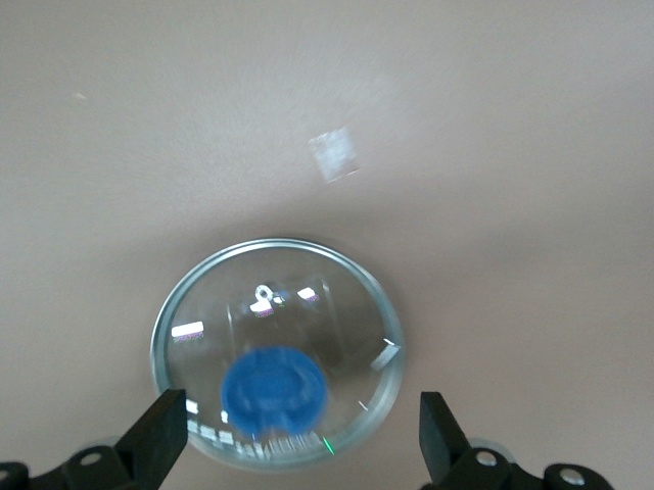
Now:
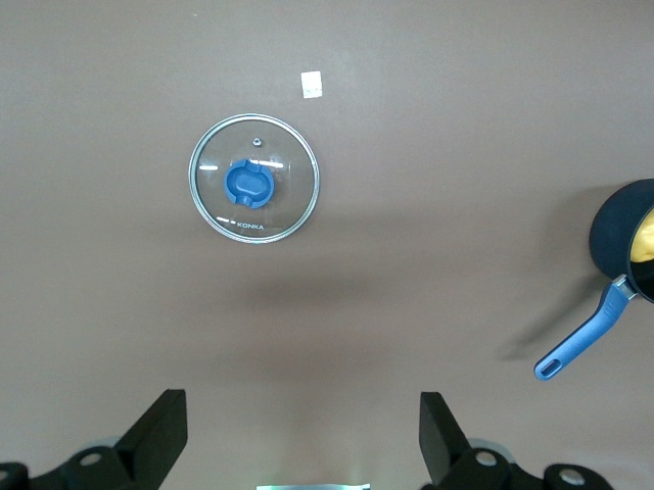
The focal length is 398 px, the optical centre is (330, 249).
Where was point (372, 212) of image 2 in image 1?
[499, 342]
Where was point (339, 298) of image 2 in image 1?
out of view
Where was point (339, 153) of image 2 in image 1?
[417, 261]
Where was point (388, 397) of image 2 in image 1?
out of view
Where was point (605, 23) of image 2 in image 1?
out of view
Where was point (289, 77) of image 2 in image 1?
[289, 153]
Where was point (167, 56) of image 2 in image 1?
[45, 187]
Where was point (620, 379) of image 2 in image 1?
out of view
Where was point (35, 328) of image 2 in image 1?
out of view
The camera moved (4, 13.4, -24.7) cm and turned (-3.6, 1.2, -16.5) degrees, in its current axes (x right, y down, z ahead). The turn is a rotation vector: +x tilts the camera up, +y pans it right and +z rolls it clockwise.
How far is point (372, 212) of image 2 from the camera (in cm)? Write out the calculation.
Same point in image 1: (499, 342)
Lens distortion: small
Without the rotation = (499, 342) rotated by (3.6, -1.2, 16.5) degrees = (458, 357)
Disparity in y = 357 - 212 = 145 px
Pixels from centre = 357 - 249 = 108 px
Depth = (focal length × move down - pixels from centre × move ahead) / disparity = (398 × 13.4 - 108 × (-24.7)) / 145 = (5333.2 - (-2667.6)) / 145 = 8000.8 / 145 = 55.2 cm
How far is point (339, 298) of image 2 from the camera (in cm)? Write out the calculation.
Same point in image 1: out of view, so can't triangulate
Depth ≈ 58.4 cm
